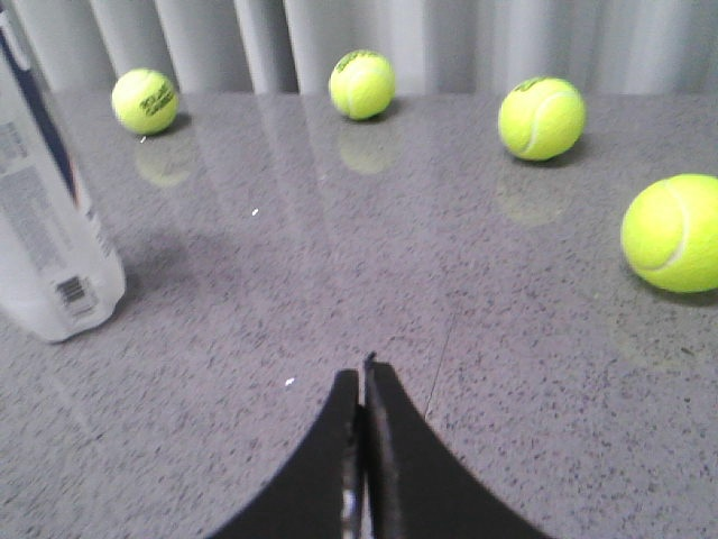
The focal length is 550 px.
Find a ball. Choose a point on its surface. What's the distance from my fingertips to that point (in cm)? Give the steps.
Where the fingertips would meet: at (366, 407), depth ≈ 11.7 cm
Ball: at (542, 112), depth ≈ 41.9 cm
Ahead = object depth - fingertip depth = 41.9 - 11.7 = 30.2 cm
Right of the fingertips ≈ 13.5 cm
Down from the fingertips ≈ -14.2 cm
Straight-line distance = √(ahead² + right² + down²) = √(30.2² + 13.5² + (-14.2)²) = 36.0 cm
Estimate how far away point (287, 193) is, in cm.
47.6
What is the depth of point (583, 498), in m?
0.224
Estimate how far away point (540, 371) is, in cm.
28.0
